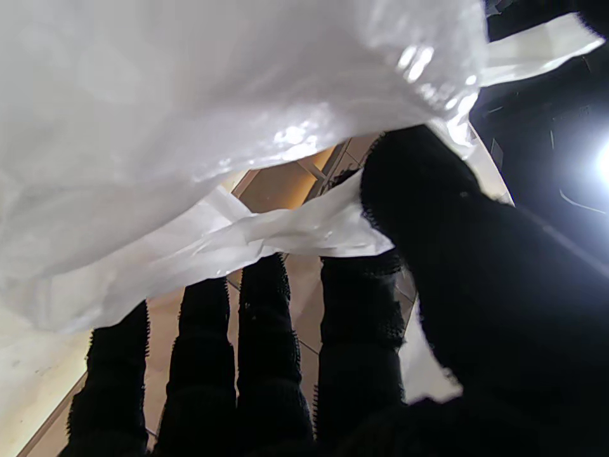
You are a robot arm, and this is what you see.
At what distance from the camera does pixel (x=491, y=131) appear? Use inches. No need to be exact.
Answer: approx. 132 inches
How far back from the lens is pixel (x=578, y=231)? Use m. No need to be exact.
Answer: approx. 2.65 metres
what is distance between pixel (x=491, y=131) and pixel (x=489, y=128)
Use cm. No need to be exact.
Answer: approx. 4 centimetres
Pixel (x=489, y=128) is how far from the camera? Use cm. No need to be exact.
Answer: approx. 337 centimetres
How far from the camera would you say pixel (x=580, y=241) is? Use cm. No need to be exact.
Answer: approx. 265 centimetres
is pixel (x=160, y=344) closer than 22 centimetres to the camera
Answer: no
